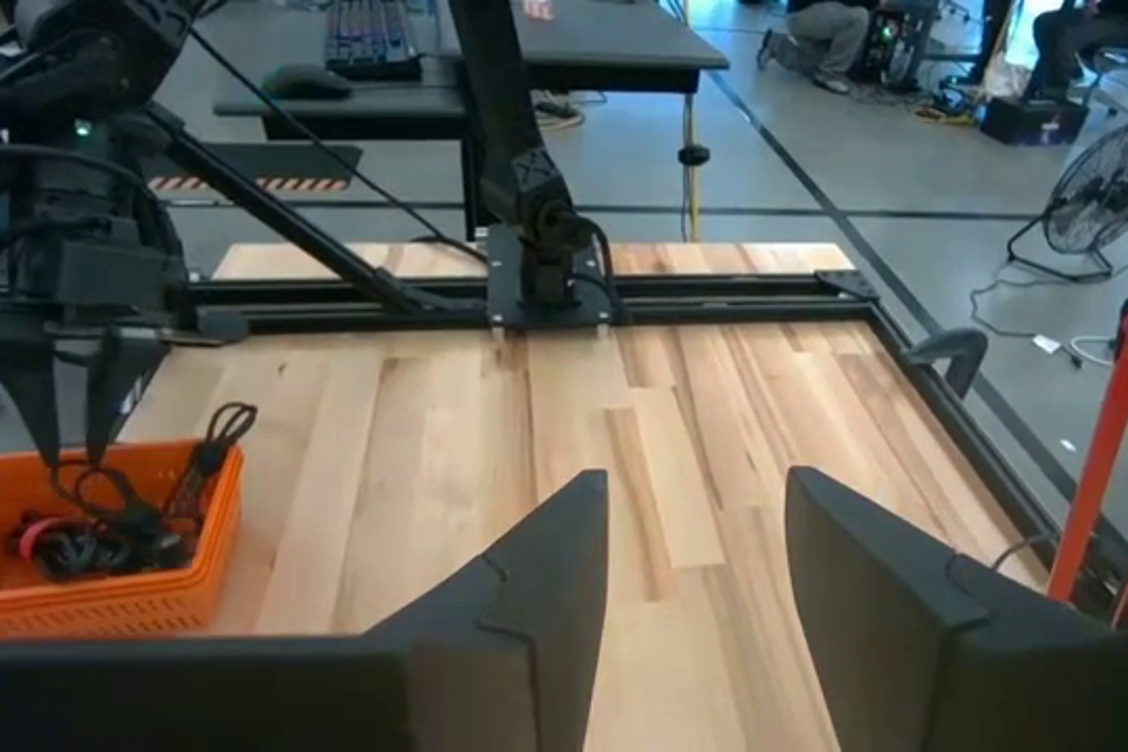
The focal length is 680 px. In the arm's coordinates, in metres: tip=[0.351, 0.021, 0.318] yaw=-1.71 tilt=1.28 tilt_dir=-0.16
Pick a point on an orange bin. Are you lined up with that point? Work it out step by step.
Orange bin: pixel (153, 602)
Going straight down, the gripper lands: below the picture
Gap right in the picture ≈ -0.270 m
Gap up in the picture ≈ 0.156 m
Picture right, in the arm's axes = (cos(yaw), sin(yaw)) = (cos(-1.71), sin(-1.71)) = (-0.139, -0.990)
Picture up, in the arm's axes = (-sin(yaw), cos(yaw)) = (0.990, -0.139)
Move = gap right · picture right + gap up · picture up = -0.270 · (-0.139, -0.990) + 0.156 · (0.990, -0.139) = (0.192, 0.246) m
Target = tip + move = (0.351, 0.021) + (0.192, 0.246) = (0.543, 0.267) m
Distance to move = √(0.192² + 0.246²) = 0.312 m
Lined up (within 0.02 m)? 0.312 ≥ 0.02, so no
